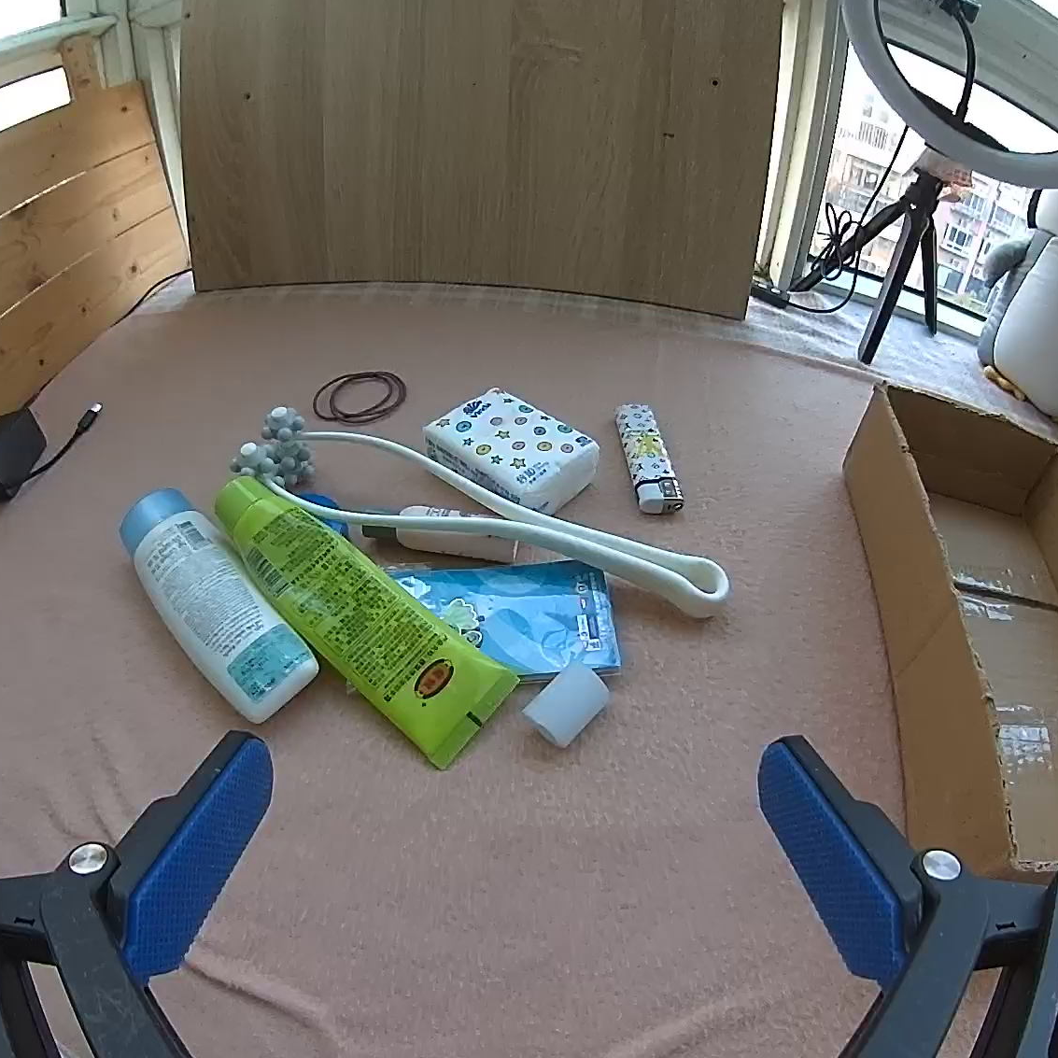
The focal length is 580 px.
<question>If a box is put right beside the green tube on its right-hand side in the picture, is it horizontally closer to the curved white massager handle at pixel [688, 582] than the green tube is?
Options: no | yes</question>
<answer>yes</answer>
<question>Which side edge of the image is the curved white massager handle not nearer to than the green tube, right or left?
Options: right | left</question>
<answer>left</answer>
